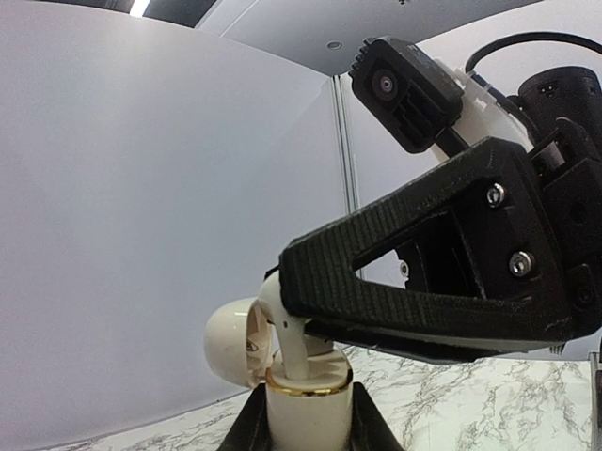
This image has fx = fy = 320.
Q1. Tell me how far into the scene the spot at pixel <246, 133> sits, measured from the camera. In inches, please. Round it.
A1. 31

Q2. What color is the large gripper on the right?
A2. The large gripper on the right is black.

Q3. distance from the lid near <230, 343> to the spot at pixel <246, 133> (inches)? Round it.
A3. 31

Q4. Is the lid near <230, 343> less than 9 in out from the lens? Write 1 for yes and 0 for no.
A4. 1

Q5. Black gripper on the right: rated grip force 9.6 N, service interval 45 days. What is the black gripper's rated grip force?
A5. 9.6 N

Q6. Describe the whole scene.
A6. A large black robot gripper reaches in from the right and touches a small white object with a gold-colored rim, which sits between dark fingertips at the bottom edge. Behind them are a marble-patterned surface and plain pale walls. A bright strip light shows at the top left.

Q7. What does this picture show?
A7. It shows a black robot gripper handling a small white object with a gold-colored rim above a marble-patterned surface.

Q8. Which one is more distant from the lens: the white charging case near <306, 399> or the spot at pixel <377, 151>?
A8. spot at pixel <377, 151>

